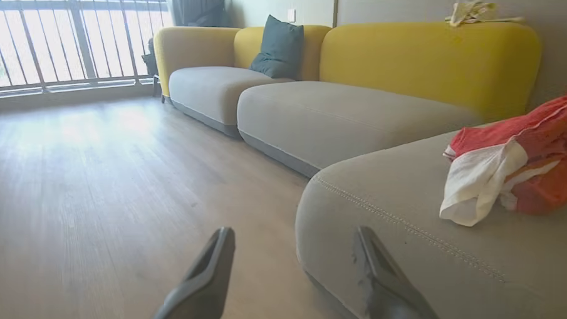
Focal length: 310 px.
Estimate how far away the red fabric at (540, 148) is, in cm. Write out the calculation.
Real size: about 13.6 cm
Opposite edges: (529, 113), (559, 206)
Apparent size = sqrt((559 - 529)^2 + (206 - 113)^2) = 98 px
Depth = focal length * real size / apparent size = 310 * 13.6 / 98 = 43.0 cm
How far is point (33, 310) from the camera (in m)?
0.728
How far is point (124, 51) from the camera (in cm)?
296.1
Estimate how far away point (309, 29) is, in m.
1.789
